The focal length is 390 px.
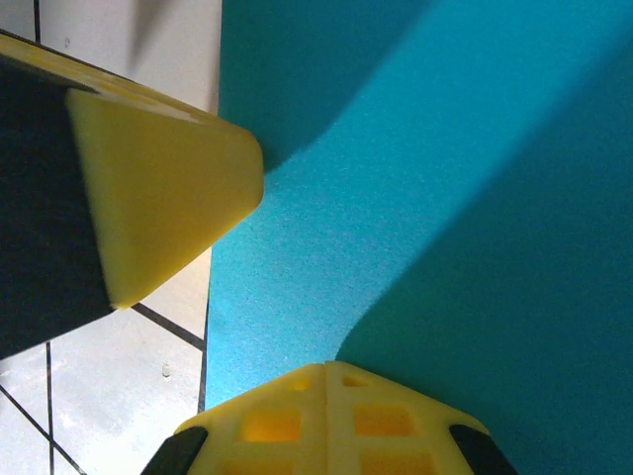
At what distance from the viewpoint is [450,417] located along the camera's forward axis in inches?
2.58

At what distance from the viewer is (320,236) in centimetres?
8.9

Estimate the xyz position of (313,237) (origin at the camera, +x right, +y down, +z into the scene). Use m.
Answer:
(-0.001, -0.001, 0.090)

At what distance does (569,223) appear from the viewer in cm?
6.3

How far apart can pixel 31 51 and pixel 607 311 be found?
100 mm

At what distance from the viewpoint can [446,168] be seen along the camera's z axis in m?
0.07

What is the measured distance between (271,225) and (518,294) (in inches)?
2.20

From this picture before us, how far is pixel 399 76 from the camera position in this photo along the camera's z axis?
74 mm

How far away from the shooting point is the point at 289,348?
99 mm

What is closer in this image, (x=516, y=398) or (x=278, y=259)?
(x=516, y=398)

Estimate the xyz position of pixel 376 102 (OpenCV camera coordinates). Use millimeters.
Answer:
(12, -27, 77)

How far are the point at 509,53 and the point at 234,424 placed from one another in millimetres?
77

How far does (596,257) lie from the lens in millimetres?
62

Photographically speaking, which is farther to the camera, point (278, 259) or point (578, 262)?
point (278, 259)

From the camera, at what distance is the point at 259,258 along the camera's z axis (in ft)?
0.33

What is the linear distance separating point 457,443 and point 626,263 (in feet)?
0.12

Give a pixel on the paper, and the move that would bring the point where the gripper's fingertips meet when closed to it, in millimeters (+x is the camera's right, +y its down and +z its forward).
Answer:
[425,198], offset (19, -43, -18)
